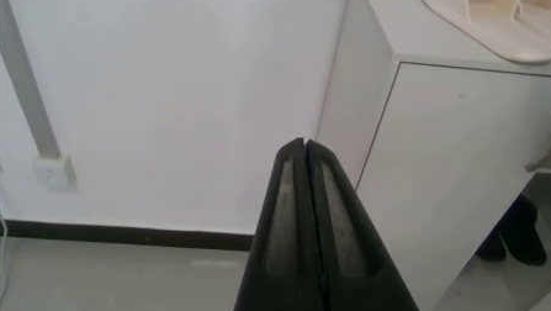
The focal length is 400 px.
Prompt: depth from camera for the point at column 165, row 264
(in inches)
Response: Approximately 43.3 in.

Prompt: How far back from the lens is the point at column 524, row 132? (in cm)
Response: Approximately 54.2 cm.

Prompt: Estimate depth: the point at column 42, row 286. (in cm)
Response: Approximately 101.2 cm.

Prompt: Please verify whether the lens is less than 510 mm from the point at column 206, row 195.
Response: No.

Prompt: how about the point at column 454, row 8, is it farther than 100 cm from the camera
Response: No.

